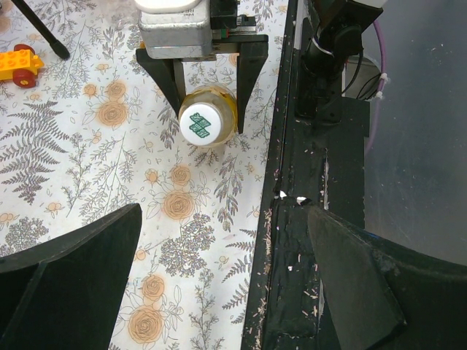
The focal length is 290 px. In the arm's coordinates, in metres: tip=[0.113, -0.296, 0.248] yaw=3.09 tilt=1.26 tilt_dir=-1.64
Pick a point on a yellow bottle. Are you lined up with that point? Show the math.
Yellow bottle: at (208, 116)
Spot straight below the gripper: (217, 259)
Gap right in the image ≈ -0.012 m
Gap up in the image ≈ 0.074 m
Image right, in the arm's axes = (cos(yaw), sin(yaw)) = (cos(3.09), sin(3.09)) = (-0.999, 0.052)
Image up, in the arm's axes = (-sin(yaw), cos(yaw)) = (-0.052, -0.999)
Move = gap right * image right + gap up * image up = -0.012 * (-0.999, 0.052) + 0.074 * (-0.052, -0.999) = (0.008, -0.075) m
Target = tip + move = (0.113, -0.296) + (0.008, -0.075) = (0.121, -0.371) m
Length of the move = sqrt(0.008^2 + (-0.075)^2) = 0.075 m
Lined up (within 0.02 m)? 0.075 >= 0.02, so no
